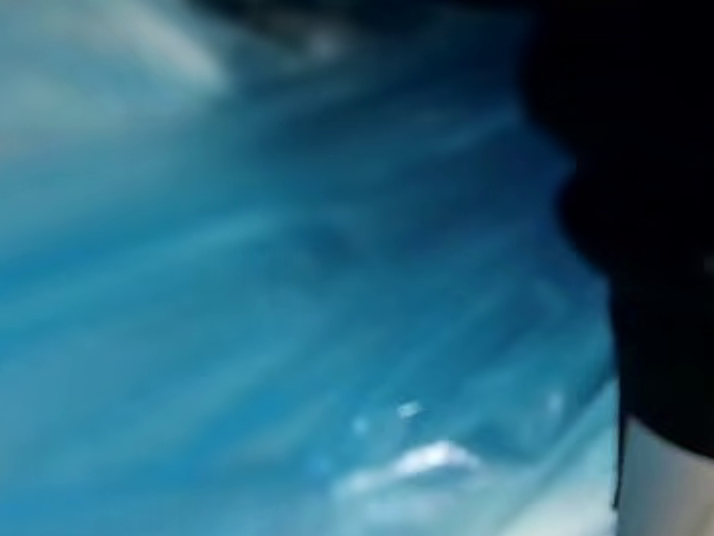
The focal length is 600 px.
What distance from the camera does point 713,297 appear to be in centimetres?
11.5

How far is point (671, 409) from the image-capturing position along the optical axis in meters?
0.135

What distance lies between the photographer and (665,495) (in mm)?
145

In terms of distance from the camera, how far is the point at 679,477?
0.460 ft
